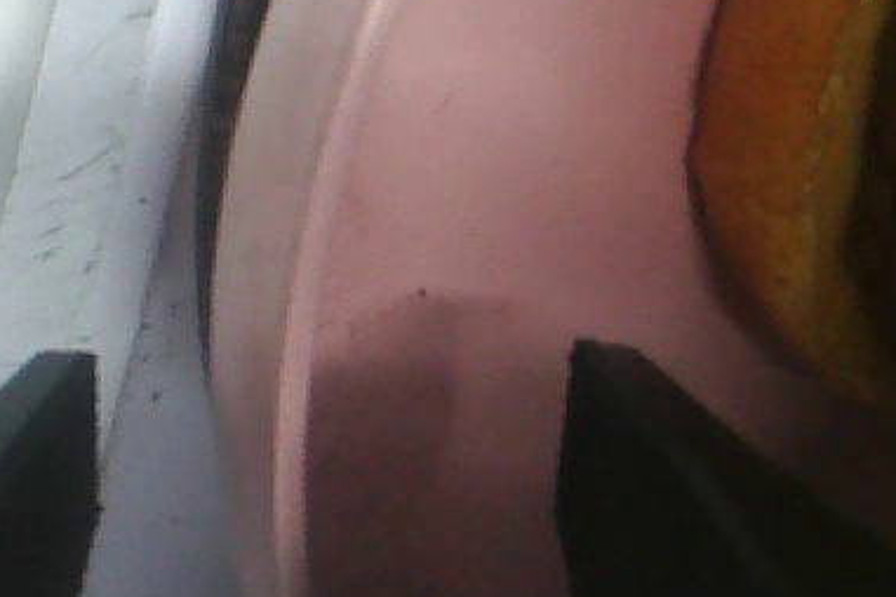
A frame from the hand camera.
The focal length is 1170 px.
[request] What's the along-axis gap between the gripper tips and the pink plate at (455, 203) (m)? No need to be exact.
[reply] 0.04 metres.
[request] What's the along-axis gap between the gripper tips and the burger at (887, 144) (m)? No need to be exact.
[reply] 0.04 metres.
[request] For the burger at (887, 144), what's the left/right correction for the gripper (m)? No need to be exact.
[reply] Right: 0.07 metres.
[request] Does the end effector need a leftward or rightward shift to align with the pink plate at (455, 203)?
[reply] Right.
